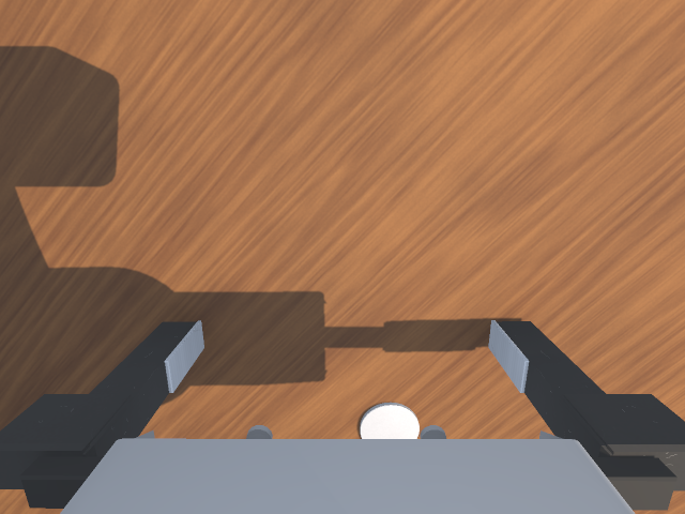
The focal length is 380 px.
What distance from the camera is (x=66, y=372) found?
5.95 inches

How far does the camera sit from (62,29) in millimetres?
117

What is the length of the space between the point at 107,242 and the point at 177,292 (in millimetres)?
29

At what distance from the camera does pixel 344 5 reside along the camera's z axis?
11.5 cm

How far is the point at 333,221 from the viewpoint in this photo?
5.27 inches

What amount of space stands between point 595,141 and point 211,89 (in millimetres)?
125

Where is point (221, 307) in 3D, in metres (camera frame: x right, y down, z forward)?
(-0.045, 0.019, 0.143)

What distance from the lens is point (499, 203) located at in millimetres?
132

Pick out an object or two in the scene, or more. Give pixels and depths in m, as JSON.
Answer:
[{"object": "coin", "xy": [390, 422], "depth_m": 0.156}]

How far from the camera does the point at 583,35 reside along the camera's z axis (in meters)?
0.117

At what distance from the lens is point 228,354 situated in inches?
5.87

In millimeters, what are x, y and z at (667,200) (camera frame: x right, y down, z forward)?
(111, -19, 132)

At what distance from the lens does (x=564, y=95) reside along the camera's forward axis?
122 mm
